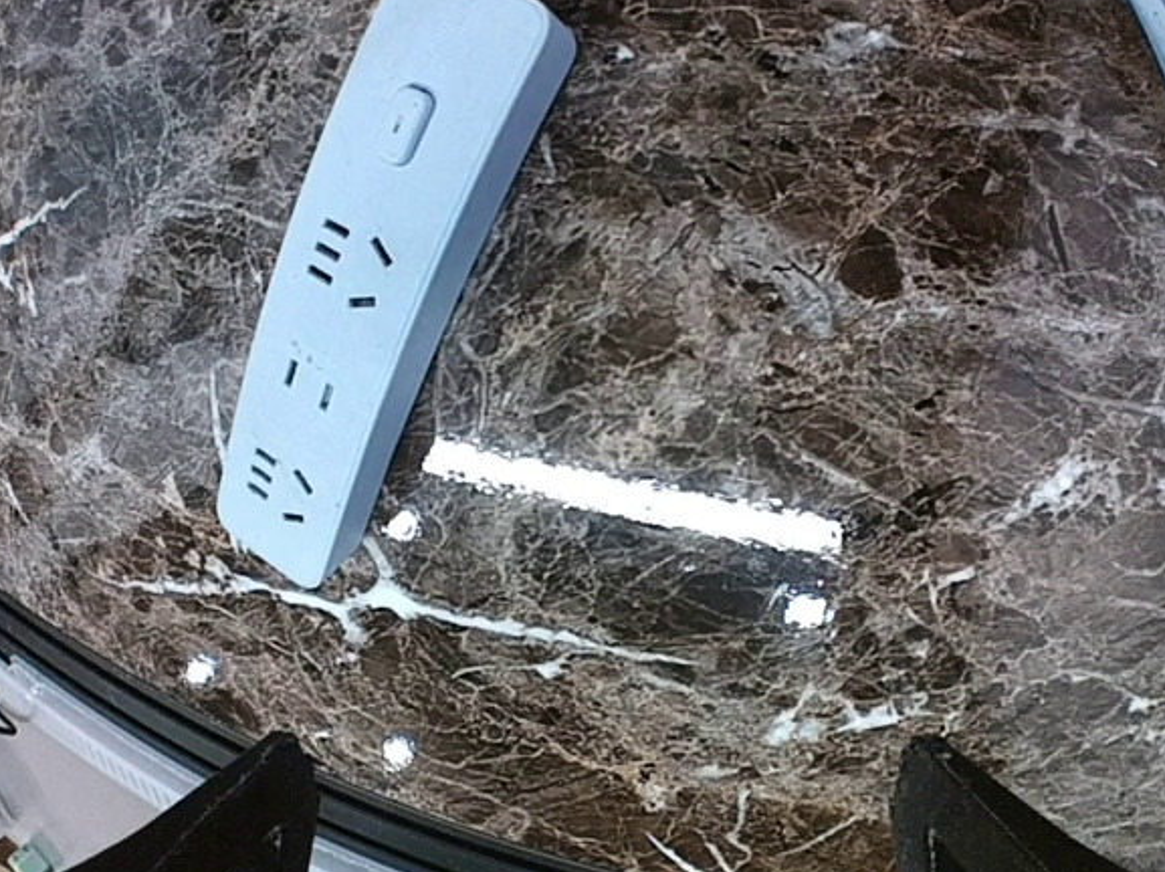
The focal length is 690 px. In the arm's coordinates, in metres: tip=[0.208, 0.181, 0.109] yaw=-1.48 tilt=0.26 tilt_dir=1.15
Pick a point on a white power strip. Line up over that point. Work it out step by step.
White power strip: pixel (459, 69)
Going straight down, the gripper lands at: (691, 512)
Error right in the picture ≈ -0.048 m
Error up in the picture ≈ 0.112 m
Picture right, in the arm's axes = (cos(yaw), sin(yaw)) = (cos(-1.48), sin(-1.48)) = (0.091, -0.996)
Picture up, in the arm's axes = (-sin(yaw), cos(yaw)) = (0.996, 0.091)
Move = error right × picture right + error up × picture up = -0.048 × (0.091, -0.996) + 0.112 × (0.996, 0.091) = (0.107, 0.058) m
Goal = tip + move = (0.208, 0.181) + (0.107, 0.058) = (0.315, 0.239) m
Length of the move = √(0.107² + 0.058²) = 0.122 m
Lined up before the move (within 0.02 m)? 0.122 ≥ 0.02, so no
